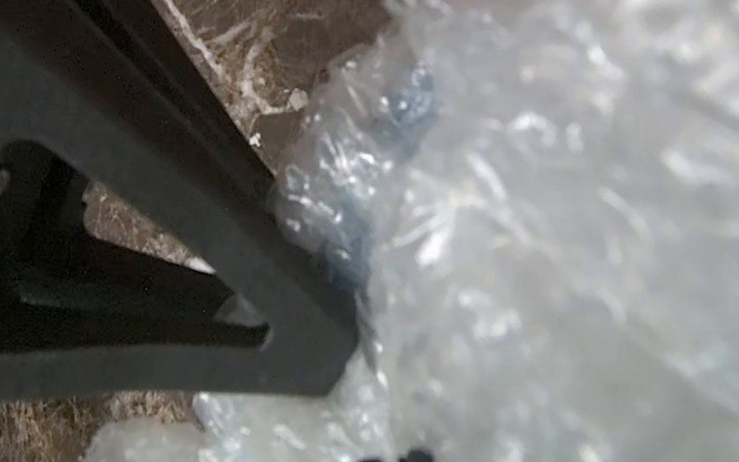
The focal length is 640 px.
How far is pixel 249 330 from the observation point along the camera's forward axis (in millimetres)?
117

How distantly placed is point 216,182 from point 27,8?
3.5 centimetres

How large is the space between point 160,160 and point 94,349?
1.31 inches

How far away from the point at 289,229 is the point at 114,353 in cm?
3.4

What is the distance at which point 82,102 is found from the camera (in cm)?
8.9

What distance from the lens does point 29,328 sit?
0.363 feet

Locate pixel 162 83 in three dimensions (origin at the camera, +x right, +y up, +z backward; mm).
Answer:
(-37, 25, -113)

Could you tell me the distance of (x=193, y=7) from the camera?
0.25 meters

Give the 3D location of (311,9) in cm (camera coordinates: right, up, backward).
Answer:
(-1.9, 7.0, -20.7)

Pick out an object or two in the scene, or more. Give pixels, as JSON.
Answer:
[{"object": "wrap", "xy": [720, 250]}]

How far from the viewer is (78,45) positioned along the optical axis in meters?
0.09

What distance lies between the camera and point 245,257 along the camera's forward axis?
4.15 inches

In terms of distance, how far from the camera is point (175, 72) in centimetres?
11.6

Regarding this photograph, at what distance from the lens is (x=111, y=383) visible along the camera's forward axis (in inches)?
4.44
